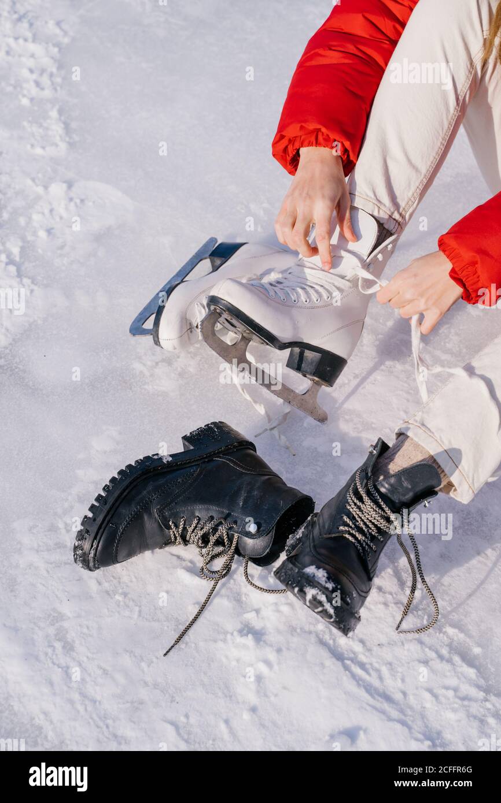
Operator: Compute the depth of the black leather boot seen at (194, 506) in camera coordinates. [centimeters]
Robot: About 109.7 centimeters.
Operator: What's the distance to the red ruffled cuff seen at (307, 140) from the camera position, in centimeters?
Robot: About 114.5 centimeters.
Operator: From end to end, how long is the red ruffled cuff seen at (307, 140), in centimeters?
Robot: Maybe 8.5 centimeters.
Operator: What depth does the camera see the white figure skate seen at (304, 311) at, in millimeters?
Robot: Roughly 1159 millimeters from the viewpoint.
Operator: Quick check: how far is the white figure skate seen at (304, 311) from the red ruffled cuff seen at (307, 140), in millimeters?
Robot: approx 187 millimeters
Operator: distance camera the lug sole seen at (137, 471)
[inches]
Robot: The depth is 43.5 inches.
